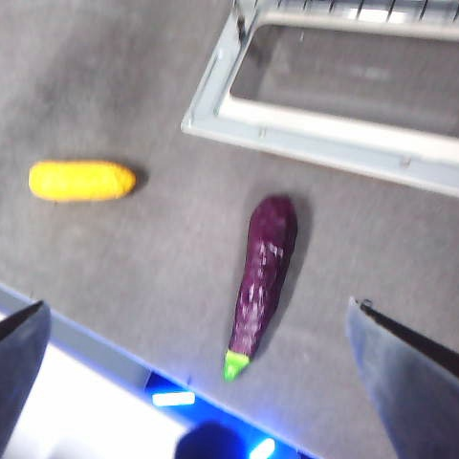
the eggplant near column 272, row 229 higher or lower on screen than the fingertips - Higher.
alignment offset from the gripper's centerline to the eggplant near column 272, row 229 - 5.8 cm to the right, 6.1 cm down.
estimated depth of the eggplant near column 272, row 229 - 36.5 cm.
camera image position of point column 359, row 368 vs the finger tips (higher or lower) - Lower.
